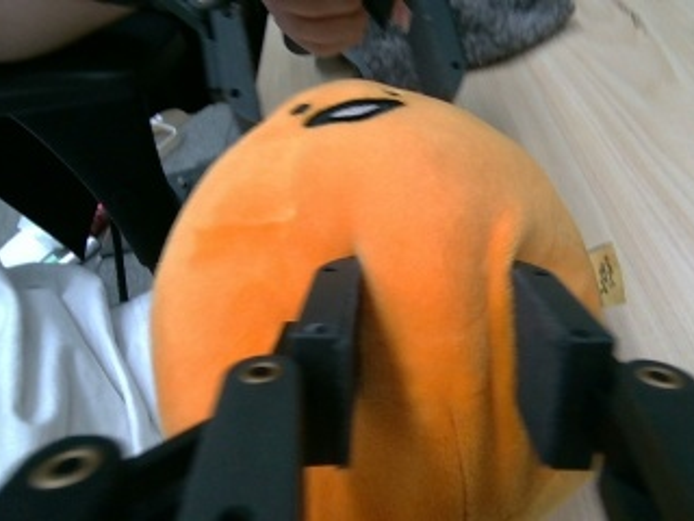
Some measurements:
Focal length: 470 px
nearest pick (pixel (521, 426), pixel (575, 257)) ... Pixel (521, 426).
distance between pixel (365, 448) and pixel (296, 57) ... 14 in.
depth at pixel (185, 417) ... 4 in.
